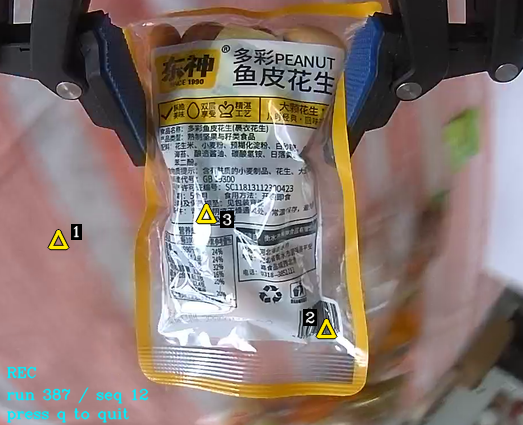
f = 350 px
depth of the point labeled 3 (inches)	4.0
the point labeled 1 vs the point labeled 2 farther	point labeled 1
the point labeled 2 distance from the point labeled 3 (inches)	2.1
